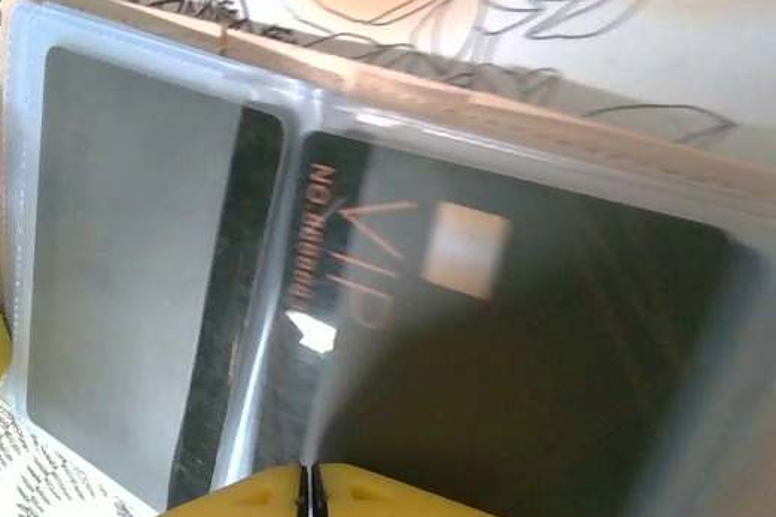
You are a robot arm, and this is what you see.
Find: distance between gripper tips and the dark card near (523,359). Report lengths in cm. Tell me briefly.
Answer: 4.0 cm from the fingertips.
